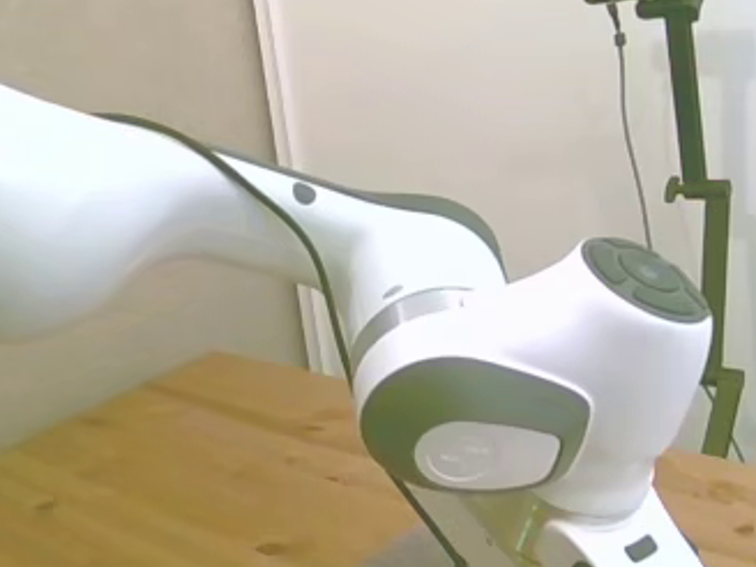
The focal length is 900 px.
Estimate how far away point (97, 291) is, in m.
0.383
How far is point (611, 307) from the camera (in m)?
0.417
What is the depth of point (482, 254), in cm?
49.8
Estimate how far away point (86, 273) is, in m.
0.368
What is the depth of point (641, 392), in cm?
43.0
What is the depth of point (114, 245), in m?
0.377
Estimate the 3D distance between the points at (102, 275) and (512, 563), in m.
0.321
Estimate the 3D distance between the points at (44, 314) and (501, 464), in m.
0.219
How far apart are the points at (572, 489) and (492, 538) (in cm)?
11.0
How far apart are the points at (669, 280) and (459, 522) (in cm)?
23.6
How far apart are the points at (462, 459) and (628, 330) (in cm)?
9.8
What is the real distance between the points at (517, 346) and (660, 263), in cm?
8.9
